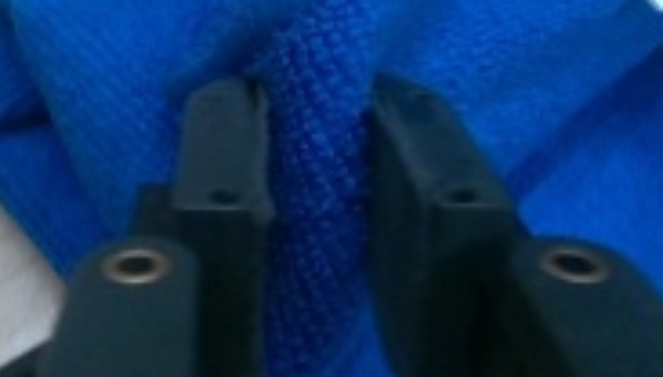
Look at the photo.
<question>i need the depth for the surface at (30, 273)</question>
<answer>Around 13.8 cm</answer>
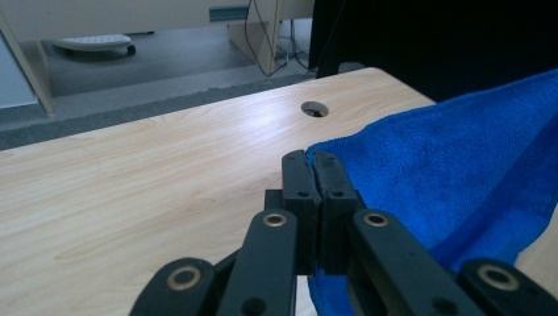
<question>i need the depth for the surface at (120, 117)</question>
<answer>Around 129.1 cm</answer>
